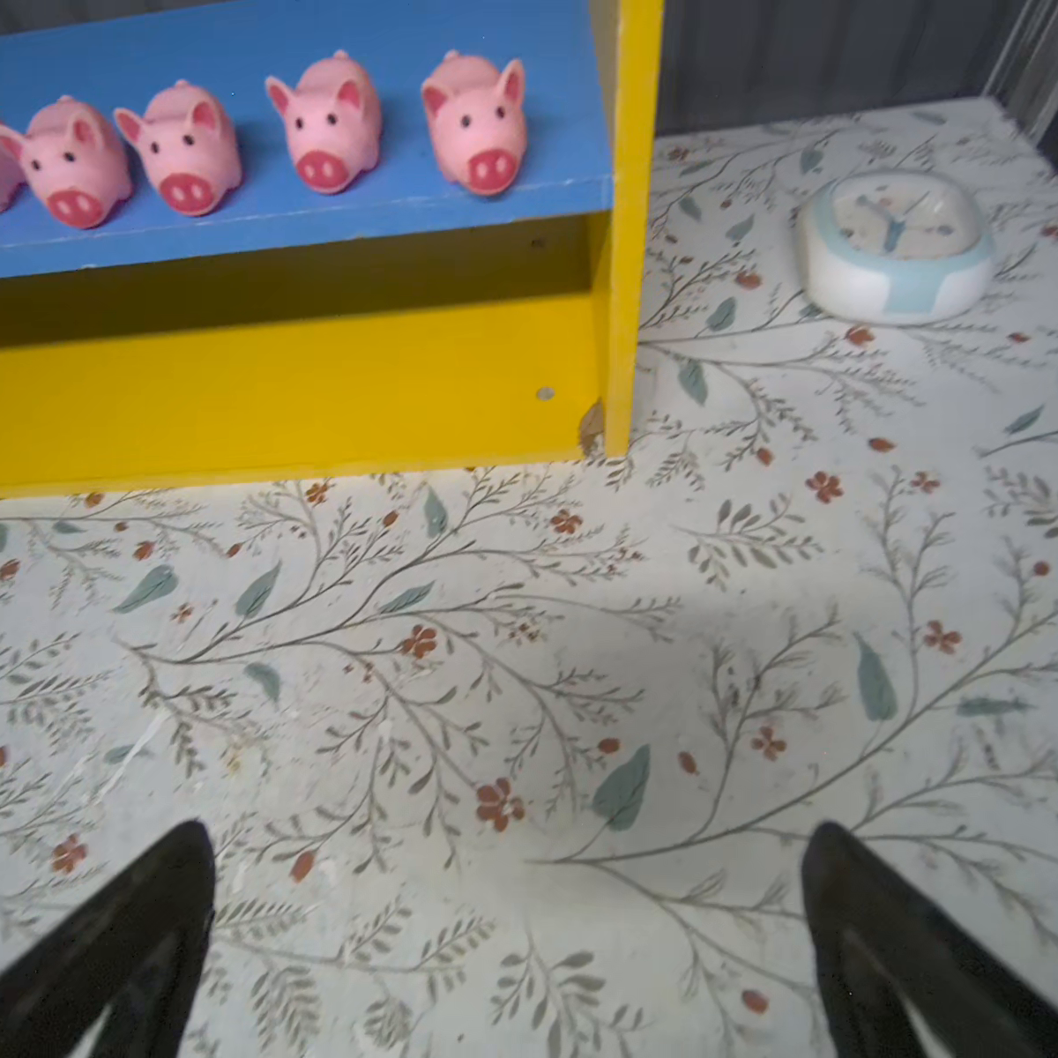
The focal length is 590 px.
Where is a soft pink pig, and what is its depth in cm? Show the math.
Pixel: (331, 112)
Edges: (311, 65), (353, 178)
Span in pixels = √((353 - 311)² + (178 - 65)²) = 121 px
True span ≈ 3.9 cm
Distance = focal length · true span / span in pixels = 590 · 3.9 / 121 = 19.0 cm
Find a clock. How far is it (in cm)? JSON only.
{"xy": [895, 236], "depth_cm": 33.6}
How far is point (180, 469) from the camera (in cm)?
33.7
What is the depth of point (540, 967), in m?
0.207
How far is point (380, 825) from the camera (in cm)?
23.7
